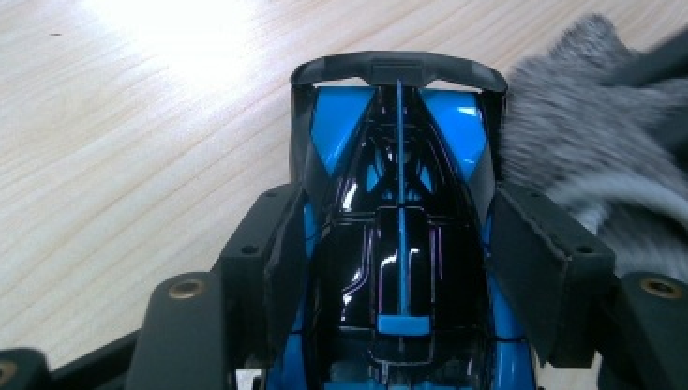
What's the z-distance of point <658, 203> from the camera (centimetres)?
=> 10.2 cm.
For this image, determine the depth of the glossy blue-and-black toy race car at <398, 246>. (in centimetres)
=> 8.6 cm.
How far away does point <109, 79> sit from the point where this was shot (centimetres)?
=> 17.6 cm.
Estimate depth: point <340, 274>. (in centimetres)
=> 8.8 cm.
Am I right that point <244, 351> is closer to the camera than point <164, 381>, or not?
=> No.
